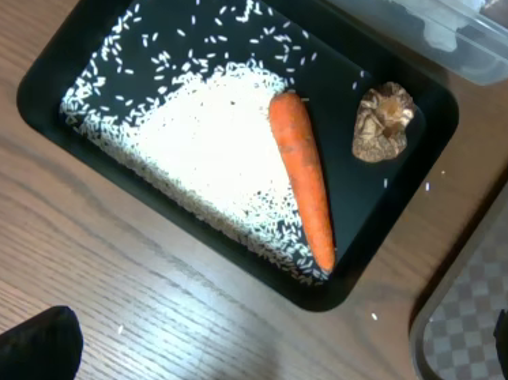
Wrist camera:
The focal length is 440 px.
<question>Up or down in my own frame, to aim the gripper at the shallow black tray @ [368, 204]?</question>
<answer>down</answer>
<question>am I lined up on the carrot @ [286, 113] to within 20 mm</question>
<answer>no</answer>
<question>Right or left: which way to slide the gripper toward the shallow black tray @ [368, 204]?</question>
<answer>right</answer>
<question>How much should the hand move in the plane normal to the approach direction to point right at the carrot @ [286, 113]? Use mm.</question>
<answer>4 mm to the left, 31 mm down</answer>
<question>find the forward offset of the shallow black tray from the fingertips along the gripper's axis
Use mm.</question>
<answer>about 229 mm</answer>
